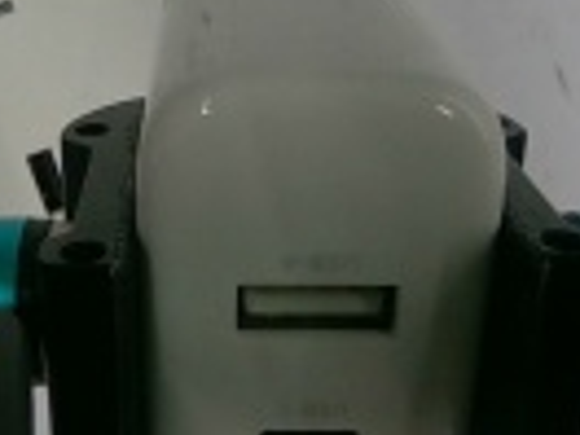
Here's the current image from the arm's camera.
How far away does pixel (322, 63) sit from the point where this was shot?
Approx. 8.1 centimetres.
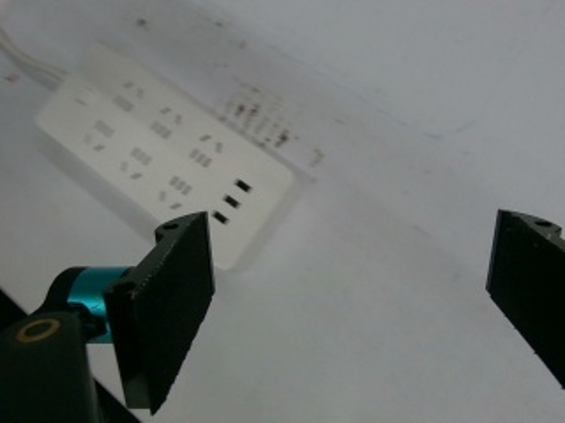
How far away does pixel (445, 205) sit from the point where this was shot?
Approx. 27.3 centimetres.
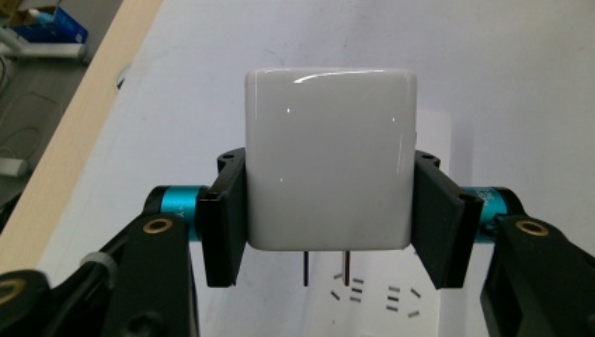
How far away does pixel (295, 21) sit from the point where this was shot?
Approx. 35.8 centimetres.
